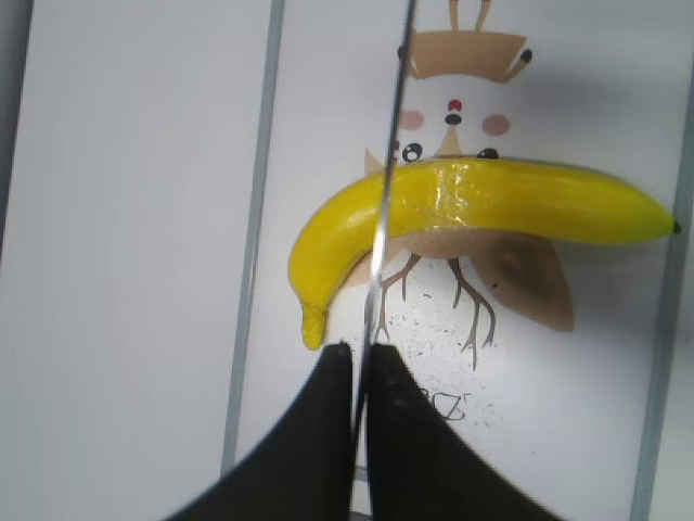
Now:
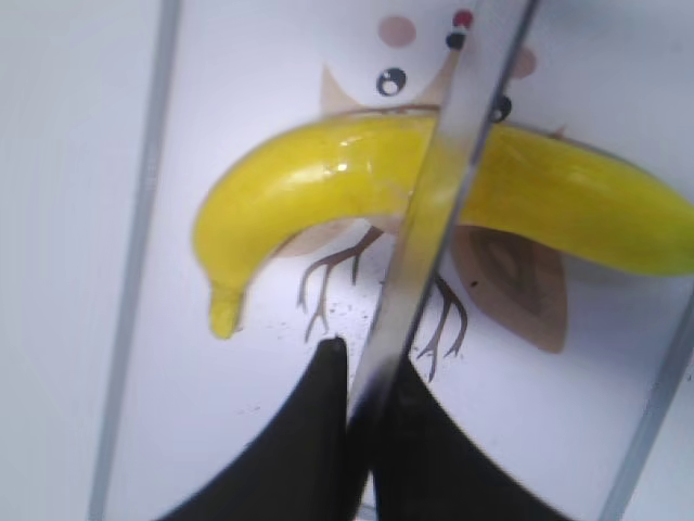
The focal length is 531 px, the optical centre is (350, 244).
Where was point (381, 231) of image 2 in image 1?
[419, 256]
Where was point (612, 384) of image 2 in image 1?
[619, 352]
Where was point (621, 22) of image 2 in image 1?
[564, 86]
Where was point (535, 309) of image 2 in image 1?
[545, 299]
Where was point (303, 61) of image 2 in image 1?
[350, 147]
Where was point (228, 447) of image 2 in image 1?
hidden
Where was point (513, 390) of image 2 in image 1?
[541, 367]
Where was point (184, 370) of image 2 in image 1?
[288, 384]
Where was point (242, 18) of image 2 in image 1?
[307, 127]
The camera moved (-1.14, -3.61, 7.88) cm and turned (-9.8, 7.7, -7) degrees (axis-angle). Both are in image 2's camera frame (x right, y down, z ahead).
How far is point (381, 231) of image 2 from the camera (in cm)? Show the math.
Same point in image 1: (419, 256)
Lens distortion: small
With the camera's turn undone = (419, 256) rotated by (9.8, -7.7, 7) degrees = (351, 169)
Shift in y = 169 - 231 = -62 px
Pixels from centre = 169 - 244 = -75 px
Depth = (focal length × move down - pixels from centre × move ahead) / shift = (531 × (-3.61) - (-75) × 7.88) / (-62) = (-1916.91 - (-591)) / (-62) = -1325.91 / (-62) = 21.4 cm
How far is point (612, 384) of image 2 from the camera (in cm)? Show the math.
Same point in image 1: (619, 352)
Lens distortion: small
With the camera's turn undone = (619, 352) rotated by (9.8, -7.7, 7) degrees = (521, 282)
Shift in y = 282 - 384 = -102 px
Pixels from centre = 282 - 244 = 38 px
Depth = (focal length × move down - pixels from centre × move ahead) / shift = (531 × (-3.61) - 38 × 7.88) / (-102) = (-1916.91 - 299.44) / (-102) = -2216.35 / (-102) = 21.7 cm
